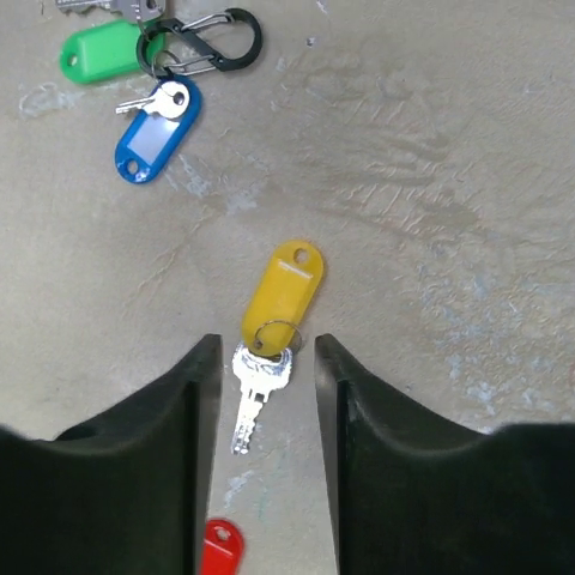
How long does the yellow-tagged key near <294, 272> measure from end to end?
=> It measures roughly 49 mm.
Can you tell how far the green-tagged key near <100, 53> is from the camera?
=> The green-tagged key near <100, 53> sits about 197 mm away.
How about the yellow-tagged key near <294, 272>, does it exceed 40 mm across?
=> No.
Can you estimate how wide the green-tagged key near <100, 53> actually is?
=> I'd estimate 23 mm.
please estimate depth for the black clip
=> Depth: 188 mm.
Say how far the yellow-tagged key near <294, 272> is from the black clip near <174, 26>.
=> Just about 110 mm.
